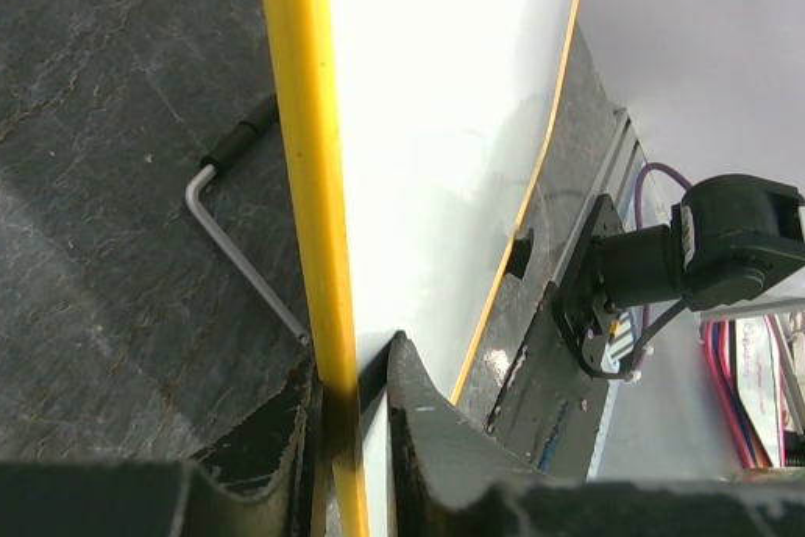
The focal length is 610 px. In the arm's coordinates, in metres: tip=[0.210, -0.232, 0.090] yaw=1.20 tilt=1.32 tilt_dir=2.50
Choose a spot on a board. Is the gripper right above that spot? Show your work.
Board: at (420, 16)
Spot straight below the gripper: (169, 394)
Error right in the image ≈ -0.038 m, ignoring height (the point only appears right of the landing spot because of the viewpoint)
Error up in the image ≈ 0.046 m
Image right, in the arm's axes = (cos(yaw), sin(yaw)) = (cos(1.20), sin(1.20)) = (0.362, 0.932)
Image up, in the arm's axes = (-sin(yaw), cos(yaw)) = (-0.932, 0.362)
Move = error right × image right + error up × image up = -0.038 × (0.362, 0.932) + 0.046 × (-0.932, 0.362) = (-0.057, -0.019) m
New position = tip + move = (0.210, -0.232) + (-0.057, -0.019) = (0.153, -0.251) m
Distance to move = √((-0.057)² + (-0.019)²) = 0.060 m
Lined up (within 0.02 m)? 0.060 ≥ 0.02, so no
